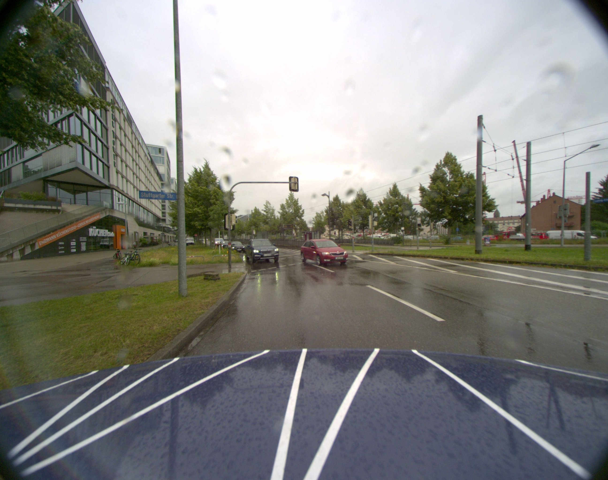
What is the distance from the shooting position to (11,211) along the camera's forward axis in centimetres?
2234

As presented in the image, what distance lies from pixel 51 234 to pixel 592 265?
36.5 metres

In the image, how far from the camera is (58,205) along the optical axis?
2542 centimetres

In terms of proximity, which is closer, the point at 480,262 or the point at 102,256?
the point at 480,262

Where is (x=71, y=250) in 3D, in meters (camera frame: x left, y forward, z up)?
(25.02, 22.82, -0.90)

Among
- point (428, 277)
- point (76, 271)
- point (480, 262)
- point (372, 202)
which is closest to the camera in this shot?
point (428, 277)

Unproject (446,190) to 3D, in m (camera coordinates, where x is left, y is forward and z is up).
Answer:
(-21.71, 32.79, 7.90)

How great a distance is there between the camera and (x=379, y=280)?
7.82 metres

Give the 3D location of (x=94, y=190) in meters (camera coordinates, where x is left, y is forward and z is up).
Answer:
(34.05, 34.47, 8.43)

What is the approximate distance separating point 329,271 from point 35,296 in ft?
34.2

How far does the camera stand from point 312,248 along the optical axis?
1289 centimetres

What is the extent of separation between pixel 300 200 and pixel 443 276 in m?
25.7

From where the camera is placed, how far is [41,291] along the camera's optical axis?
7.31 metres

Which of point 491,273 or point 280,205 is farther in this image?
point 280,205

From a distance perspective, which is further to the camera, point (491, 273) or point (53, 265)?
point (53, 265)

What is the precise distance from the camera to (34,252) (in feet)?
59.3

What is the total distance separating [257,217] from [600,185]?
331 ft

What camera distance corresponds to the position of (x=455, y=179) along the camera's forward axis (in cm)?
3286

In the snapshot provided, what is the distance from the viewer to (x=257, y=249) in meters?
14.6

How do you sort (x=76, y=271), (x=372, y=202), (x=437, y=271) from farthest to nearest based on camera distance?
(x=372, y=202) > (x=76, y=271) > (x=437, y=271)

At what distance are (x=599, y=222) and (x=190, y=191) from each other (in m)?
103

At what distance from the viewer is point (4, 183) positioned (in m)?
35.8

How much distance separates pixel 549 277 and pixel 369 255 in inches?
403
